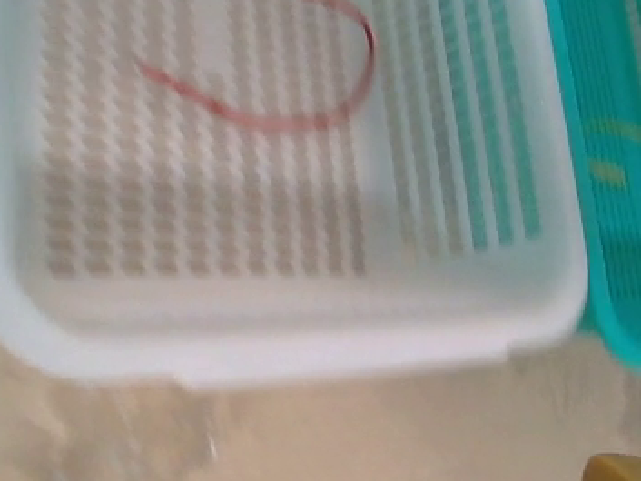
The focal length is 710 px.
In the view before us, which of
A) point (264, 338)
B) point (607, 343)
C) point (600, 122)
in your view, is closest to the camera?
point (264, 338)

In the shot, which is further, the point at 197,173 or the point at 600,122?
the point at 600,122

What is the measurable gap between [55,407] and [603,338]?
24.2 centimetres

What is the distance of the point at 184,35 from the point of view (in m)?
0.347

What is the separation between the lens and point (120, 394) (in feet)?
0.984

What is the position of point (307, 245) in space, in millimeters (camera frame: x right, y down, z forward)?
(-7, 3, 365)

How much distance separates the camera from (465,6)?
0.366 m

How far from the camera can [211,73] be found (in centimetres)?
35.2

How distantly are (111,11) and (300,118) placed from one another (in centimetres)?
11.0

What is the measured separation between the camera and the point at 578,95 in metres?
0.532

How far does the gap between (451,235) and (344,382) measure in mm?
93

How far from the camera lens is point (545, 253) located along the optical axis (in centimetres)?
32.3

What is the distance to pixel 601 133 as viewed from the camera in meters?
0.539

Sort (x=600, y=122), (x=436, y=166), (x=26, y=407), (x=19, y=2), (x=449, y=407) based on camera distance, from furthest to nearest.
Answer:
(x=600, y=122)
(x=449, y=407)
(x=436, y=166)
(x=19, y=2)
(x=26, y=407)

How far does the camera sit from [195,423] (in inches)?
12.49

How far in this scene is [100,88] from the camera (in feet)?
1.037

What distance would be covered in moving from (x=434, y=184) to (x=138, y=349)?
20.9 cm

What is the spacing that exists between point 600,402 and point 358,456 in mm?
203

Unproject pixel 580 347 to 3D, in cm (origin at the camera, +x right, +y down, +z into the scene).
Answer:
(17.2, 7.1, 48.1)

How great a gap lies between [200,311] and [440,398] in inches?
6.04

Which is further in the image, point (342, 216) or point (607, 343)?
point (342, 216)

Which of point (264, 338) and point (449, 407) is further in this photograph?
point (449, 407)

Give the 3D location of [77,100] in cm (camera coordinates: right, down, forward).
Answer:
(-10.9, -6.2, 30.9)
